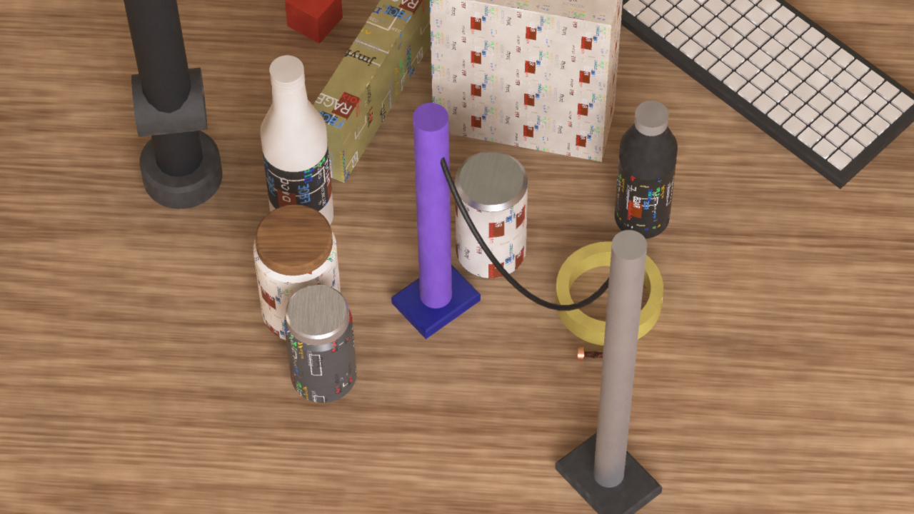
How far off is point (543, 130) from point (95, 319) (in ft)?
1.509

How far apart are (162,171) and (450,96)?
283mm

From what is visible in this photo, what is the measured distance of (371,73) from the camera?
7.918 ft

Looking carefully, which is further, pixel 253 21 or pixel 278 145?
pixel 253 21

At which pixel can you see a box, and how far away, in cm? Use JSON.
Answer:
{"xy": [372, 78], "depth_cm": 241.2}

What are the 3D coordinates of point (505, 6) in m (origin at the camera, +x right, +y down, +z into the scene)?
(0.044, -0.225, 2.298)

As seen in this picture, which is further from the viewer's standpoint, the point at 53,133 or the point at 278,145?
the point at 53,133

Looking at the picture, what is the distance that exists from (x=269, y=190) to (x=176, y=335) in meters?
0.160

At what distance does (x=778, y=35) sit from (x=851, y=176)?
0.173 m

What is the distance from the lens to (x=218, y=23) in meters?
2.561

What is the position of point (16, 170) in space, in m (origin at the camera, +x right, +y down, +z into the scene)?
(-0.425, -0.084, 2.468)

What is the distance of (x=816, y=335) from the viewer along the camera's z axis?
2.361 meters

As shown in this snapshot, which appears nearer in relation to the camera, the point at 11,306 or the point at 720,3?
the point at 11,306

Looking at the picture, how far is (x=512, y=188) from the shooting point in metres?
2.305

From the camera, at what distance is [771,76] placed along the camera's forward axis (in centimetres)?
250.1

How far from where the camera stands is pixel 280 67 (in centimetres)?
224.4

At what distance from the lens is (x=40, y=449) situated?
2304 millimetres

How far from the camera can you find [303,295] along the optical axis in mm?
2251
